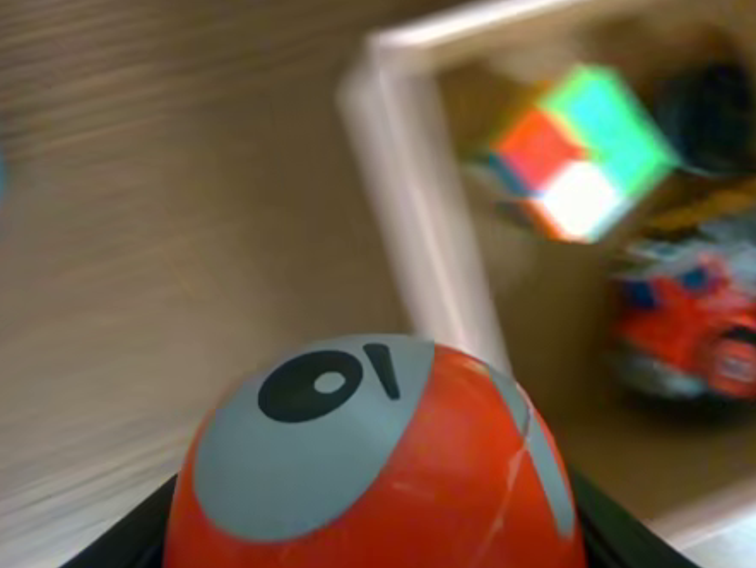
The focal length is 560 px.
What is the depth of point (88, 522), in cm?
26.3
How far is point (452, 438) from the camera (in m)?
0.063
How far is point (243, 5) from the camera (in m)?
0.237
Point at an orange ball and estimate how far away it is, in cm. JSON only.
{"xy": [373, 474], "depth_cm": 5.8}
